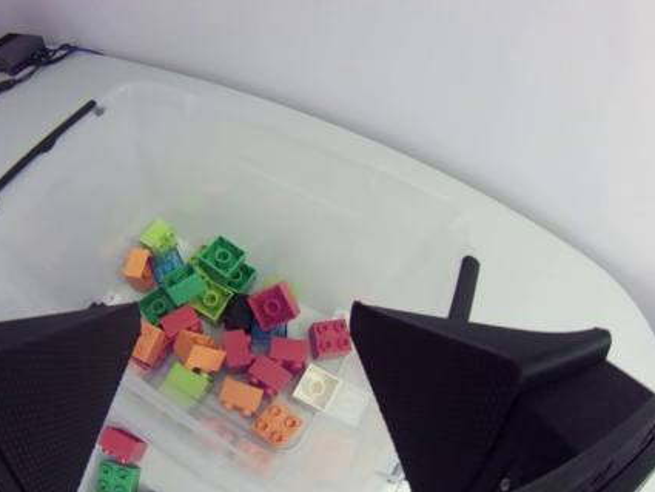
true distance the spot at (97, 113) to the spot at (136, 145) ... 5.4 cm.
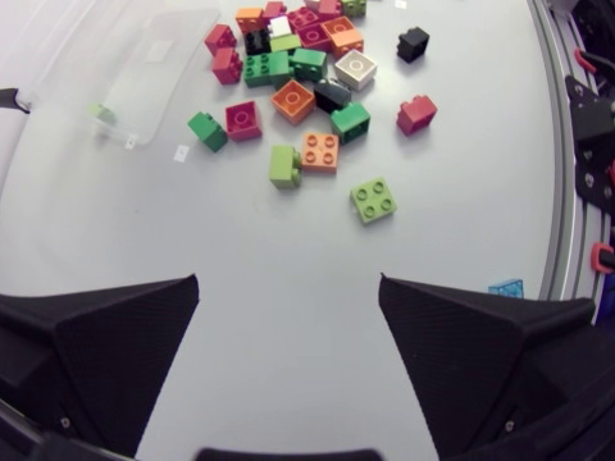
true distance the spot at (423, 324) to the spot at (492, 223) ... 22.8 cm.
